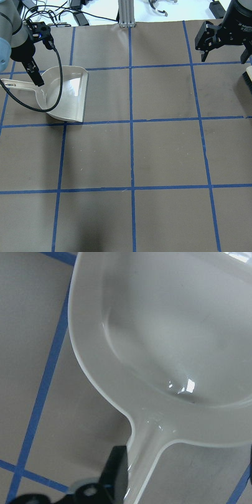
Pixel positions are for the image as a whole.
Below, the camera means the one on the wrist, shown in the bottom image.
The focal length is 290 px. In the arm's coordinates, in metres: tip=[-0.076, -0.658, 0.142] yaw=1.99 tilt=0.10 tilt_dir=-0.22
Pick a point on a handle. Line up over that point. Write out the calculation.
Handle: pixel (145, 466)
Where the gripper would land: (191, 384)
Error right in the picture ≈ -0.038 m
Error up in the picture ≈ -0.052 m
Picture right, in the arm's axes = (cos(yaw), sin(yaw)) = (cos(1.99), sin(1.99)) = (-0.407, 0.913)
Picture up, in the arm's axes = (-sin(yaw), cos(yaw)) = (-0.913, -0.407)
Move = error right * picture right + error up * picture up = -0.038 * (-0.407, 0.913) + (-0.052) * (-0.913, -0.407) = (0.063, -0.014) m
Target = tip + move = (-0.076, -0.658) + (0.063, -0.014) = (-0.013, -0.672) m
Distance to move = sqrt(0.063^2 + (-0.014)^2) = 0.065 m
Lined up before moving (within 0.02 m)? 0.065 >= 0.02, so no
